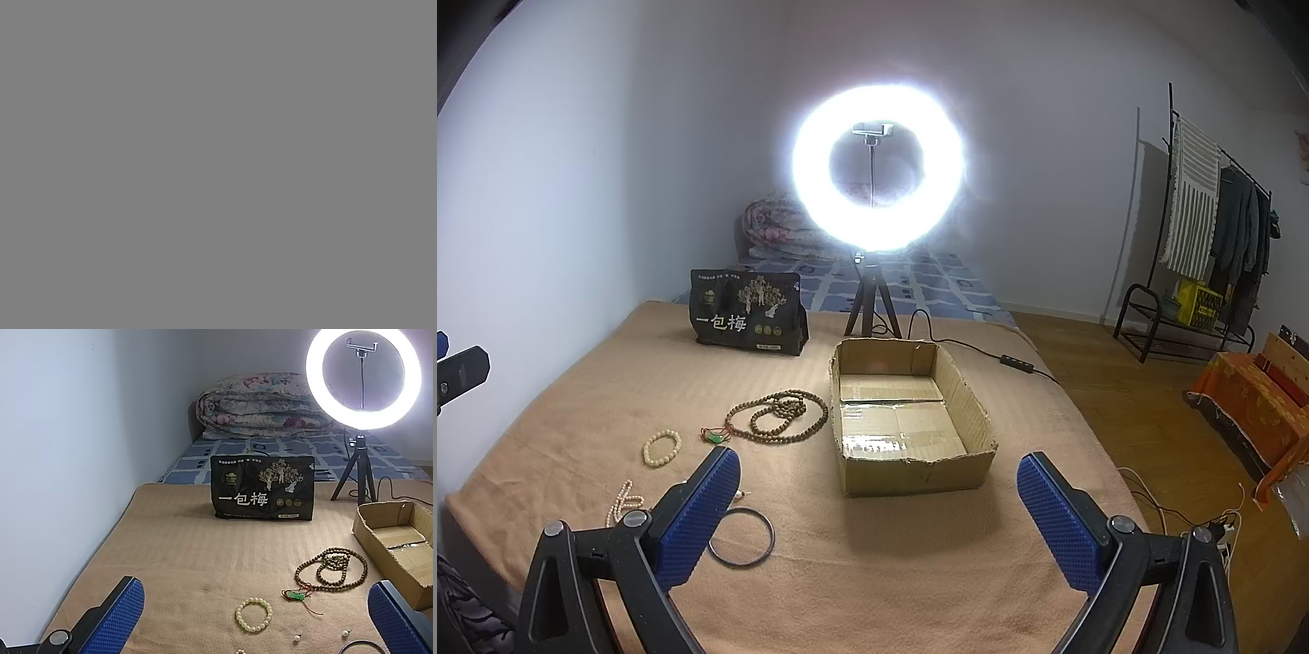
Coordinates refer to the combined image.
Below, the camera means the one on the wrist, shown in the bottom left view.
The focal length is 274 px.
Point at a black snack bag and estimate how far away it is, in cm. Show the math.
Location: (261, 489)
Edges: (210, 486), (313, 488)
Span in pixels = √((313 − 210)² + (488 − 486)²) = 103 px
Actual span ≈ 23.6 cm
Distance from the camera = focal length × actual span / span in pixels = 274 × 23.6 / 103 = 62.8 cm
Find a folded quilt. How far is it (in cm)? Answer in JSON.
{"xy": [261, 406], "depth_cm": 129.5}
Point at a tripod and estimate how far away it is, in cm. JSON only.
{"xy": [361, 471], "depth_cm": 60.6}
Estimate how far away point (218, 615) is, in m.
0.389
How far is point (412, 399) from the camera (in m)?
0.503
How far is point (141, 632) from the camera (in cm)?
35.2
